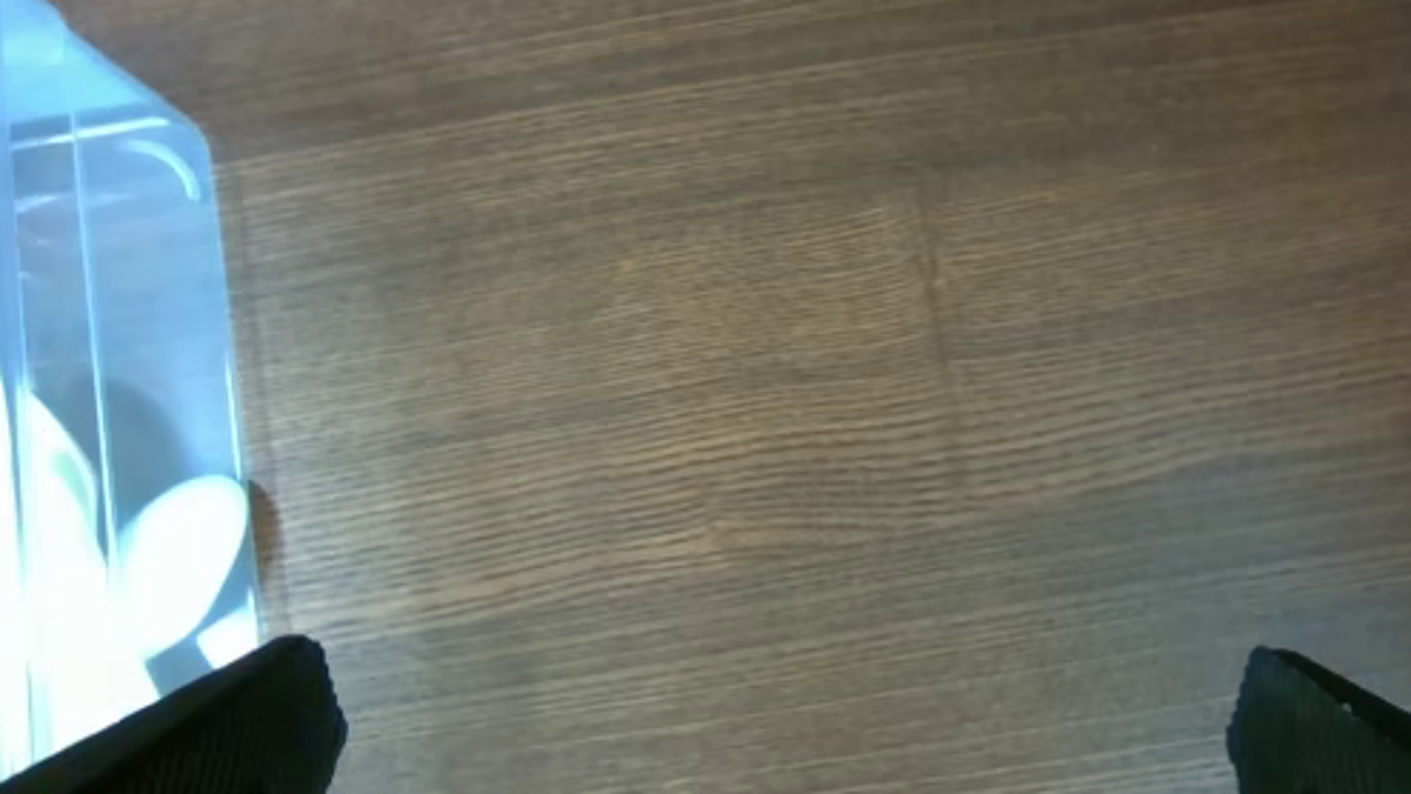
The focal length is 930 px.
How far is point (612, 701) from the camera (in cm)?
26.0
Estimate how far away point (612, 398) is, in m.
0.275
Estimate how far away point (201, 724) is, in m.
0.074
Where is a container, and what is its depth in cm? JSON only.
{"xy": [64, 535], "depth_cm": 24.2}
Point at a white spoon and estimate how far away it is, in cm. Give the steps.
Location: (184, 535)
Edge pixels: (127, 533), (222, 586)
Size in pixels = sqrt((222 - 127)^2 + (586 - 533)^2) = 109 px
Real size ≈ 2.9 cm
Distance from the camera = focal length * real size / size in pixels = 930 * 2.9 / 109 = 24.7 cm
